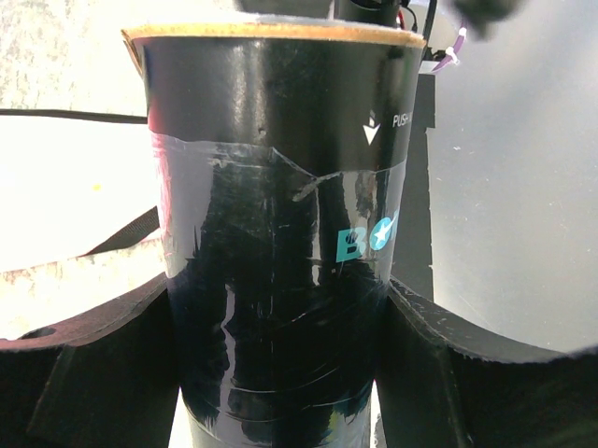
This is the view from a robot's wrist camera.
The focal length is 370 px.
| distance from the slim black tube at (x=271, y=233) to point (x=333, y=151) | 20 millimetres |
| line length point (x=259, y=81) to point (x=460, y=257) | 333 millimetres |
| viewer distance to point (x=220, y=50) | 61 millimetres |
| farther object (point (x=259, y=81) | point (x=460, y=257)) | Point (x=460, y=257) |
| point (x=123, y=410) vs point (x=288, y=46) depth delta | 20 millimetres |
